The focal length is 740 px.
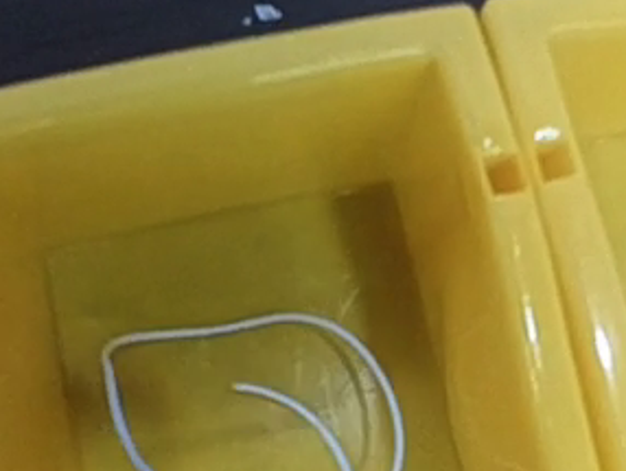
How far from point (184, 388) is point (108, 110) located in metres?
0.088

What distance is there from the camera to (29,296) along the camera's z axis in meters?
0.178

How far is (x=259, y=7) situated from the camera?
0.219 m

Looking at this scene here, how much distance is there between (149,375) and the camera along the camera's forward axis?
190mm

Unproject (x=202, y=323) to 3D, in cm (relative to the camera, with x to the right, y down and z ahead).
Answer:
(-2.9, 2.3, 19.3)

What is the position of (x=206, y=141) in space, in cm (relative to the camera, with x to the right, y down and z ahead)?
(-2.1, -1.9, 14.6)

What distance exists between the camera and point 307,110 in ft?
0.464

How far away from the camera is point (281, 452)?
0.609ft

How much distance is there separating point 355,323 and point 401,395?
0.023m

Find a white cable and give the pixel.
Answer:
(329, 452)

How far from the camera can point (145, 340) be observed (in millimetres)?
192

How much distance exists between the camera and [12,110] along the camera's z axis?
126mm

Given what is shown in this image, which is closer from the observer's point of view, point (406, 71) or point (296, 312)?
point (406, 71)

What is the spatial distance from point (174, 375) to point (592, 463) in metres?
0.113

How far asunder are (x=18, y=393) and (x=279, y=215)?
83mm

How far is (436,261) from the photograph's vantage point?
0.166 metres

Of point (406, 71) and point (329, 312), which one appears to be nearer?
point (406, 71)

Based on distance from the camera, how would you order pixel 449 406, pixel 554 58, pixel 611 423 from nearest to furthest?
pixel 611 423, pixel 554 58, pixel 449 406
